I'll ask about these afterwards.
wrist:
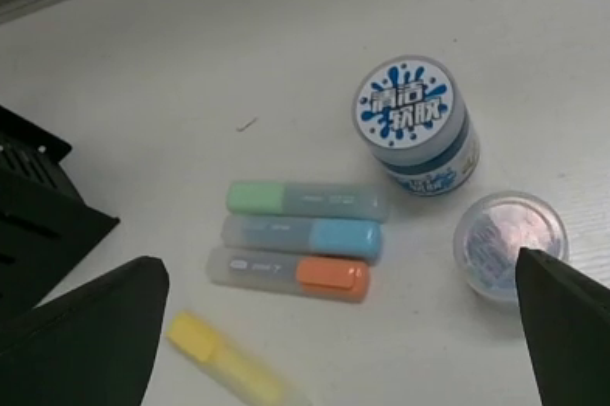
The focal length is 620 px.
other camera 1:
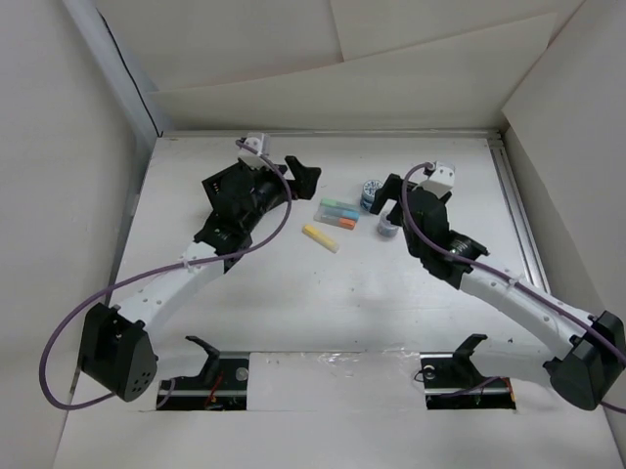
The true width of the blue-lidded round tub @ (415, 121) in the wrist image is 2.3 inches.
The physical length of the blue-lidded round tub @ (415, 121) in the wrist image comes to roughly 3.4 inches.
